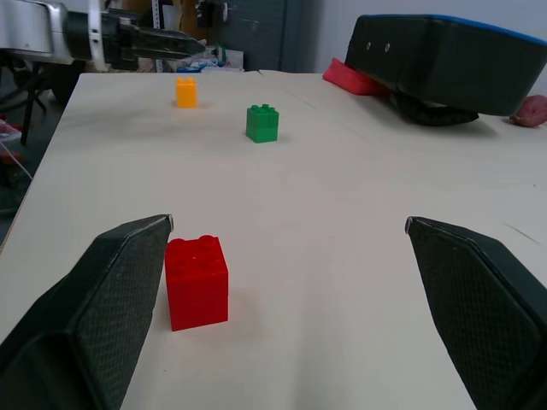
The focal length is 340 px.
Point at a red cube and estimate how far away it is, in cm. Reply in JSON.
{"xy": [197, 269], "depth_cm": 16.7}
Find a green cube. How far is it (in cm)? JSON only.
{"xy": [262, 119], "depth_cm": 40.6}
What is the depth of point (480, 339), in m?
0.07
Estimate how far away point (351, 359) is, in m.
0.18
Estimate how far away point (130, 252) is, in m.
0.07
